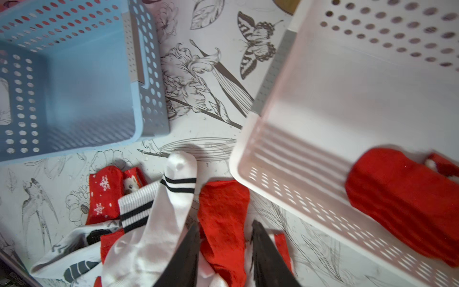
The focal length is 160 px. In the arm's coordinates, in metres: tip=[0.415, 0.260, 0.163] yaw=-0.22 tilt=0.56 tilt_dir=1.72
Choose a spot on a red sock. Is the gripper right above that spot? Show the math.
Red sock: at (223, 196)
Where the gripper would land: (246, 185)
Gap right in the picture: about -0.033 m
Gap up in the picture: about -0.017 m
Picture right, in the arm's axes = (cos(yaw), sin(yaw)) = (cos(-0.22), sin(-0.22)) = (0.976, -0.218)
Picture up, in the arm's axes = (-sin(yaw), cos(yaw)) = (0.218, 0.976)
Move = gap right * picture right + gap up * picture up = -0.033 * (0.976, -0.218) + (-0.017) * (0.218, 0.976) = (-0.036, -0.009) m
New position = tip + move = (0.415, 0.260) + (-0.036, -0.009) = (0.379, 0.251) m
Distance to move = sqrt((-0.036)^2 + (-0.009)^2) = 0.037 m
Lined up (within 0.02 m)? 0.037 >= 0.02, so no
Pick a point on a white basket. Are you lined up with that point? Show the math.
White basket: at (365, 89)
Where the gripper would land: (246, 185)
Gap right in the picture: about 0.150 m
Gap up in the picture: about 0.121 m
Picture right, in the arm's axes = (cos(yaw), sin(yaw)) = (cos(-0.22), sin(-0.22)) = (0.976, -0.218)
Picture up, in the arm's axes = (-sin(yaw), cos(yaw)) = (0.218, 0.976)
Move = gap right * picture right + gap up * picture up = 0.150 * (0.976, -0.218) + 0.121 * (0.218, 0.976) = (0.173, 0.085) m
New position = tip + move = (0.415, 0.260) + (0.173, 0.085) = (0.588, 0.345) m
Distance to move = sqrt(0.173^2 + 0.085^2) = 0.193 m
Lined up (within 0.02 m)? 0.193 >= 0.02, so no
